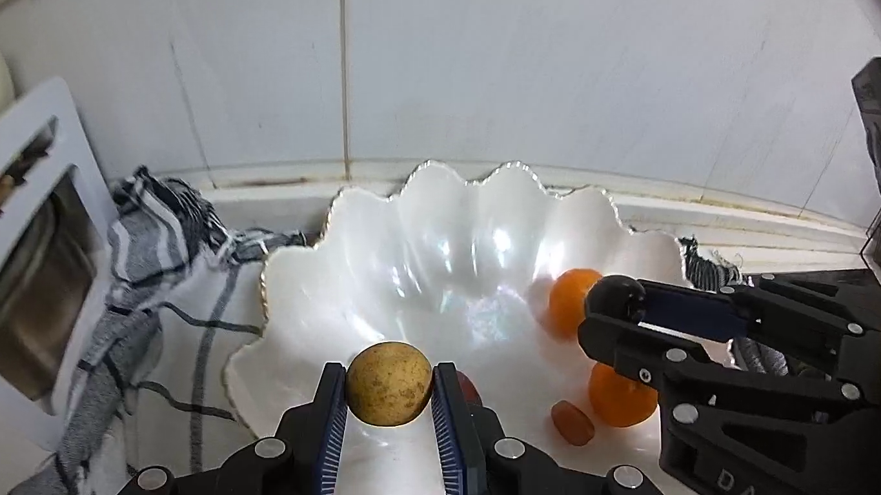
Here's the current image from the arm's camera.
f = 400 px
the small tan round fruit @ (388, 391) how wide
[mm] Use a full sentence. The small tan round fruit @ (388, 391) is roughly 25mm across.
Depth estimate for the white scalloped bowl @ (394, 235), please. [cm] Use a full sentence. Looking through the camera, the white scalloped bowl @ (394, 235) is about 23.8cm away.
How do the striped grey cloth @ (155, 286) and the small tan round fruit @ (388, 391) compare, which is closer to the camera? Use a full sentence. Out of the striped grey cloth @ (155, 286) and the small tan round fruit @ (388, 391), closest to the camera is the small tan round fruit.
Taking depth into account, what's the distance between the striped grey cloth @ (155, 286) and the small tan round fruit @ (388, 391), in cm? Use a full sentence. The 3D distance between the striped grey cloth @ (155, 286) and the small tan round fruit @ (388, 391) comes to 20.2cm.
